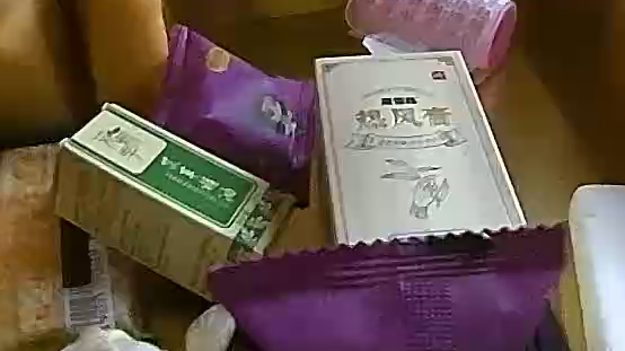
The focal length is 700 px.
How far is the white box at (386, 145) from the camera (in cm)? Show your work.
Real size ≈ 5.2 cm
Opposite edges: (321, 152), (492, 135)
Apparent size = sqrt((492 - 321)^2 + (152 - 135)^2) = 172 px
Depth = focal length * real size / apparent size = 700 * 5.2 / 172 = 21.2 cm
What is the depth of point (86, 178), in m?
0.20
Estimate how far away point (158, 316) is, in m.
0.20
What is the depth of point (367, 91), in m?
0.22
